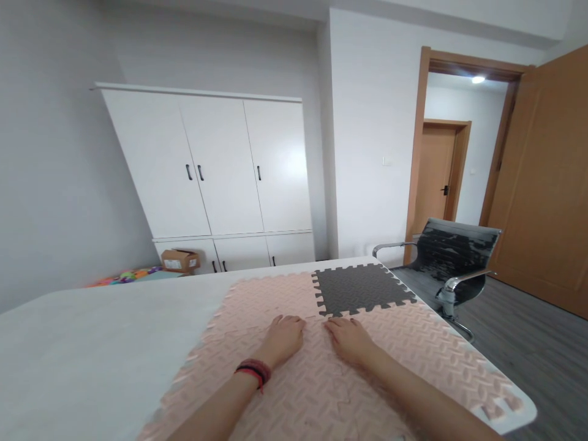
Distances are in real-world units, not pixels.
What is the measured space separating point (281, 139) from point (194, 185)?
28.88 inches

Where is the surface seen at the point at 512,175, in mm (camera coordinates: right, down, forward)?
(1880, -518, 1230)

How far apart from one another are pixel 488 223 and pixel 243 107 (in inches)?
98.66

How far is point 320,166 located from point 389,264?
1451 mm

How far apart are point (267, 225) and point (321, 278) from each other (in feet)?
3.22

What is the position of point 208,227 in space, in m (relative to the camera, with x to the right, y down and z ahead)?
(-0.631, 0.074, 1.699)

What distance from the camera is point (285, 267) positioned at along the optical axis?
95.4 cm

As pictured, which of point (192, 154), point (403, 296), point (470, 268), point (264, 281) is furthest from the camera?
point (192, 154)

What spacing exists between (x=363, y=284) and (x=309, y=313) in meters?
0.23

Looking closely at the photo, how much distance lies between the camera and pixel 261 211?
5.248 feet

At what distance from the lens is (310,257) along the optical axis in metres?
1.76

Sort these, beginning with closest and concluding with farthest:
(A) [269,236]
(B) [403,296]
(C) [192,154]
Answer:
1. (B) [403,296]
2. (C) [192,154]
3. (A) [269,236]

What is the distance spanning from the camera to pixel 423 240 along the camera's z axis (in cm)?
121.1

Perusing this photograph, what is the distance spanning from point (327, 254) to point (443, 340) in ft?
6.17

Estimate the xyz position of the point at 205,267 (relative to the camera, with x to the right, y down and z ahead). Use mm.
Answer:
(-724, 532, 1890)

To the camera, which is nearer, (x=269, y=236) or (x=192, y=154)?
(x=192, y=154)

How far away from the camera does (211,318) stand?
630 mm

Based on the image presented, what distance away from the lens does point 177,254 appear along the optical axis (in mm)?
1614

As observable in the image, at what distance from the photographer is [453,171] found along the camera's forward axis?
272.4cm

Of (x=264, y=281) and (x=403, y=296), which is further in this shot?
(x=264, y=281)

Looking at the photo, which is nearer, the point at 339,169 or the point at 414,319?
the point at 414,319

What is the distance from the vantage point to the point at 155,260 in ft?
6.12

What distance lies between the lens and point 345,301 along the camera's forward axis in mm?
574
